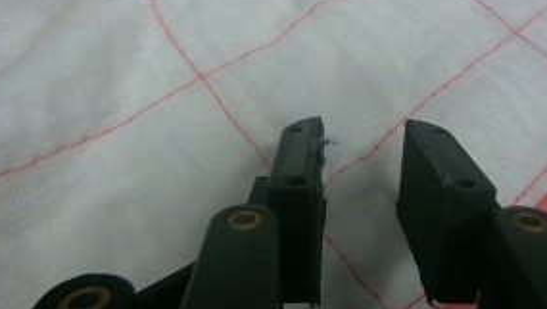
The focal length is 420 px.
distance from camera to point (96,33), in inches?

6.2 in or so.

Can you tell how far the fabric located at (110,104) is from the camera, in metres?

About 0.151 m from the camera.

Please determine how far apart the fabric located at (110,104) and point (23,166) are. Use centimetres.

I get 3.2 cm.

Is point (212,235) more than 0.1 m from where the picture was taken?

nope

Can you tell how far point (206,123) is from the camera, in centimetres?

Its depth is about 14.7 cm.

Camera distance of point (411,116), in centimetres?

Close to 14.3 cm.

